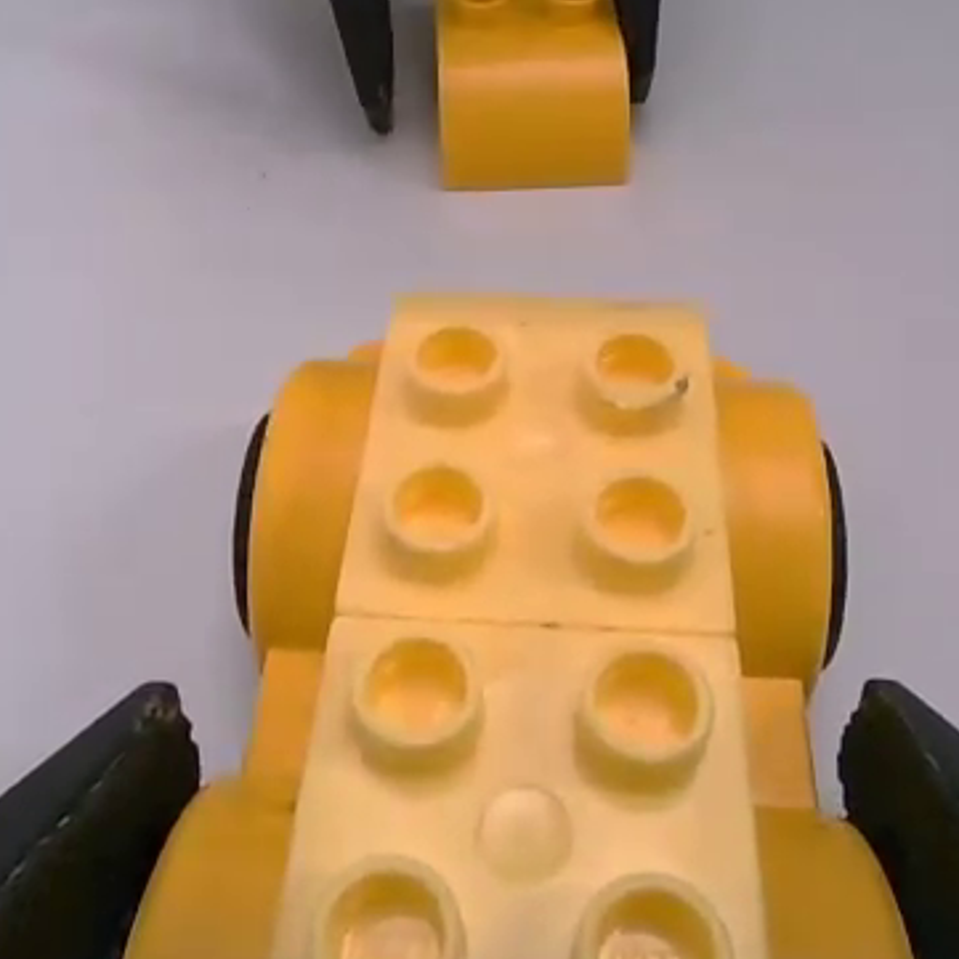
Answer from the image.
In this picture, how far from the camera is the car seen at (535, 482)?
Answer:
Approximately 8.8 centimeters
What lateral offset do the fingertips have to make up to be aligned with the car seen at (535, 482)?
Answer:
Right by 0.3 centimeters
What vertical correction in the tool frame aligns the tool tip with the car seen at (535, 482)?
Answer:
Up by 2.5 centimeters
